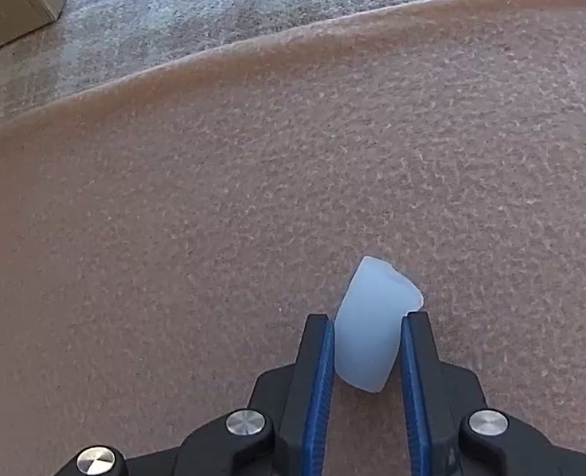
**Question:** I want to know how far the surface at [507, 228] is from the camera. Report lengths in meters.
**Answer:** It's roughly 0.126 m from the lens.

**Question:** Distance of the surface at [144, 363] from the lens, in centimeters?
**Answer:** It's 14.9 cm away.

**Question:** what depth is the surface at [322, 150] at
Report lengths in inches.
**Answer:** Approximately 5.8 in.

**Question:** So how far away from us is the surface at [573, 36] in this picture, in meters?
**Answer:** That's 0.130 m.

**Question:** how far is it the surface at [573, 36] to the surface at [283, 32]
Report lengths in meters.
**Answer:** Close to 0.098 m.

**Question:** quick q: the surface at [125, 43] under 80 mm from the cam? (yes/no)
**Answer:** no

